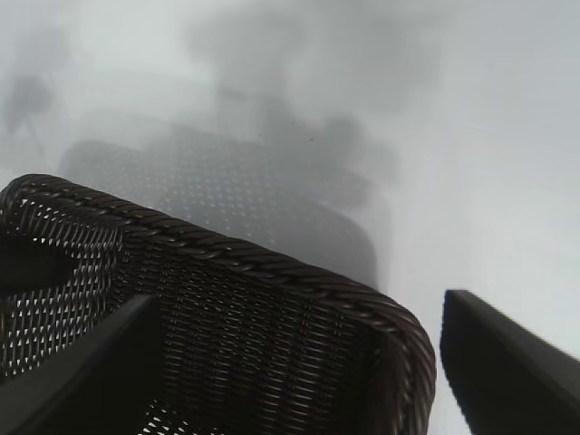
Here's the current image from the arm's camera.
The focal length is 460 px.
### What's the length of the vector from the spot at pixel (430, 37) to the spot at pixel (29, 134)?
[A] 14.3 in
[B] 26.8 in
A

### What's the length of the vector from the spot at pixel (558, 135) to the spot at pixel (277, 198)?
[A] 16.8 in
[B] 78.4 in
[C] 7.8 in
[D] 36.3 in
C

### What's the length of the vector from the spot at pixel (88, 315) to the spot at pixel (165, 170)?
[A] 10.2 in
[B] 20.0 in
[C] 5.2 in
C

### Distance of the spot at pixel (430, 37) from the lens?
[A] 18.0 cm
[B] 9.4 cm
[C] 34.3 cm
C

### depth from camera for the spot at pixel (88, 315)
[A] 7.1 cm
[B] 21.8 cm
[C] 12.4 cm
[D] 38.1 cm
D

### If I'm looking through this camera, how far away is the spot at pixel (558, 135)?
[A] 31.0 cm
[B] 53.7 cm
A

